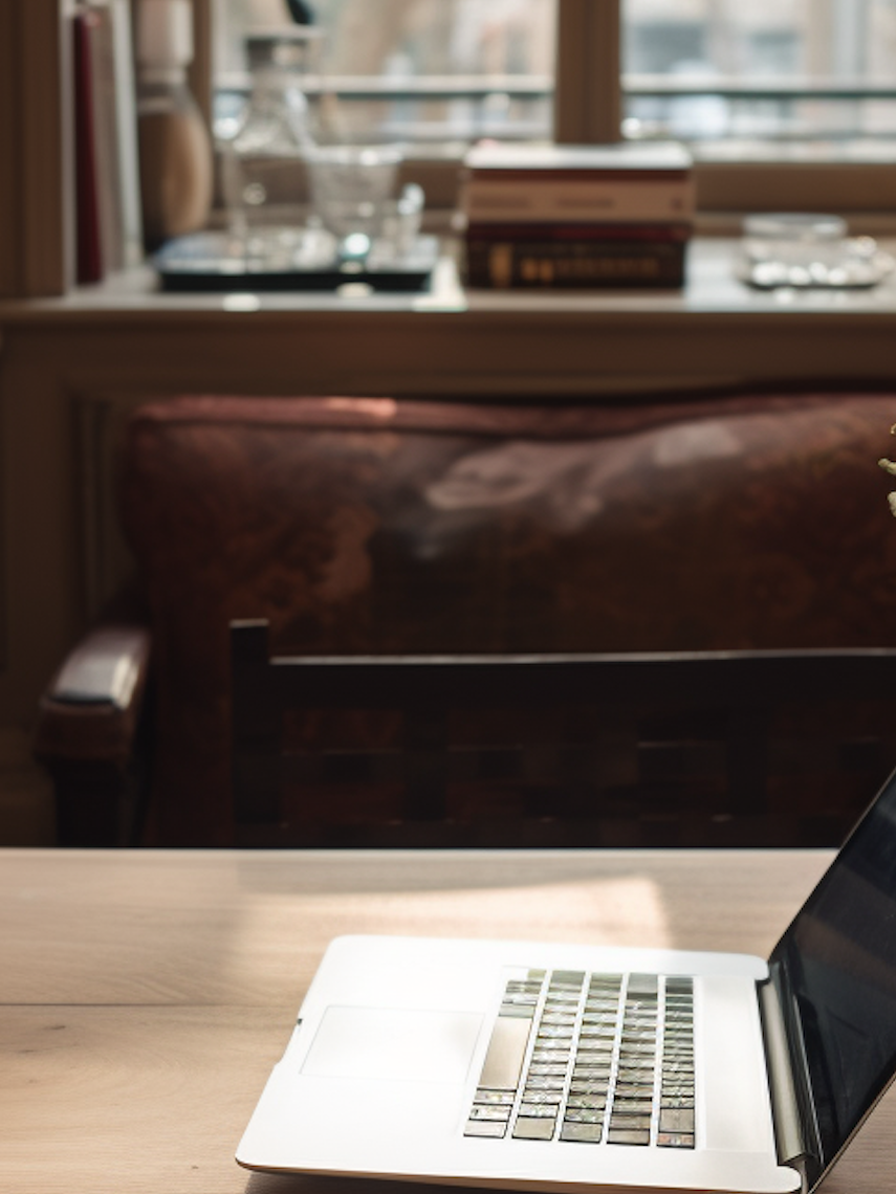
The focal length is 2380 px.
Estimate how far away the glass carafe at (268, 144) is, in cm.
290.0
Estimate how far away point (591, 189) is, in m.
2.787
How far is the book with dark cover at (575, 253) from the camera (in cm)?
279.3
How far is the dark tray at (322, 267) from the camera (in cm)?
276.6
